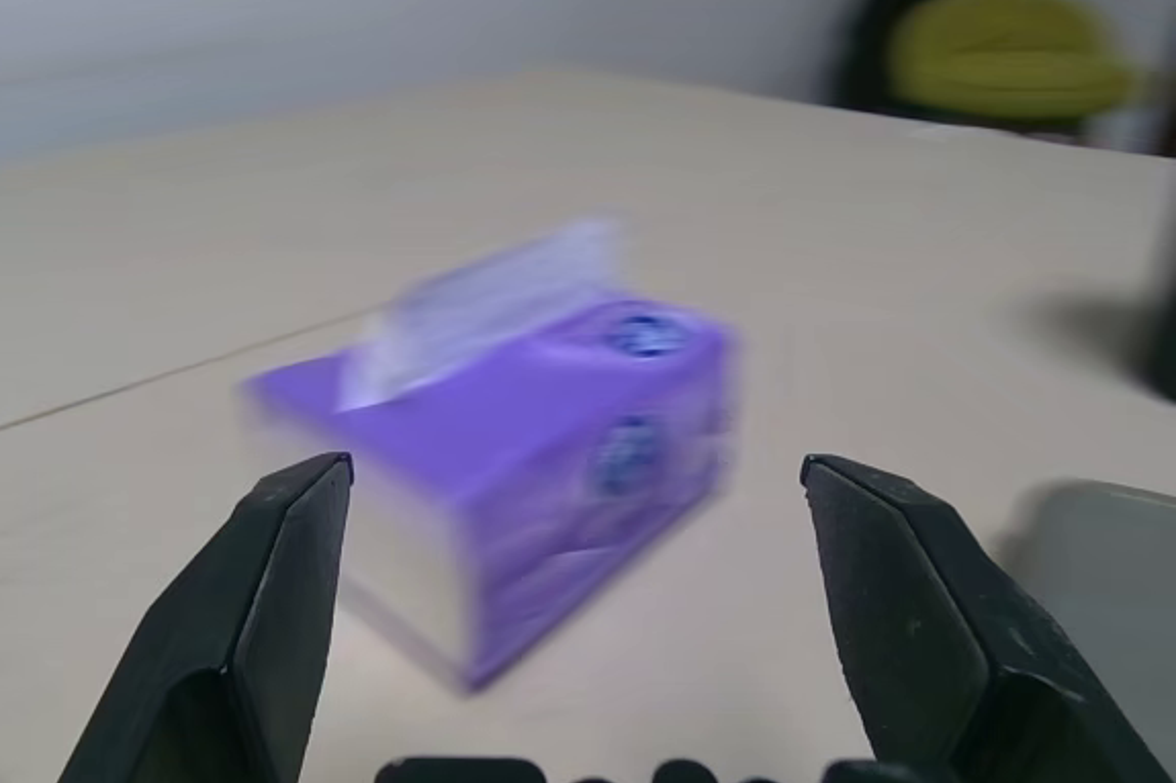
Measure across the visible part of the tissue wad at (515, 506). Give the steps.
Real span ≈ 8.0 cm
Edges: (487, 354), (540, 637)
Apparent span = sqrt((540 - 487)^2 + (637 - 354)^2) = 288 px
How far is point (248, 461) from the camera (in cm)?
31.7
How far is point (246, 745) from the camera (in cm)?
8.0
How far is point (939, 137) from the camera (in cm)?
66.8
